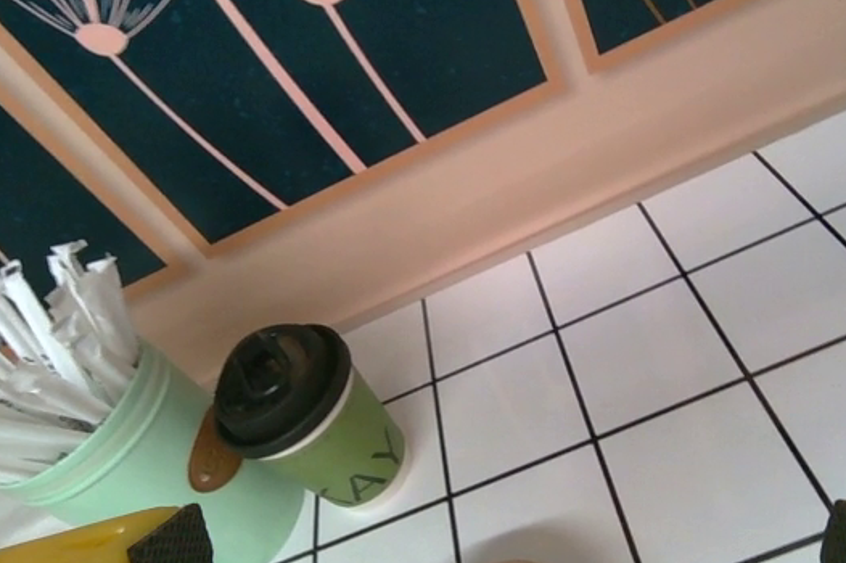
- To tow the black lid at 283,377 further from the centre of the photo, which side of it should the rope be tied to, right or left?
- Left
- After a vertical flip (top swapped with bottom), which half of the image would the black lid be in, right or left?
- Left
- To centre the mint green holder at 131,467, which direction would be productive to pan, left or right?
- Left
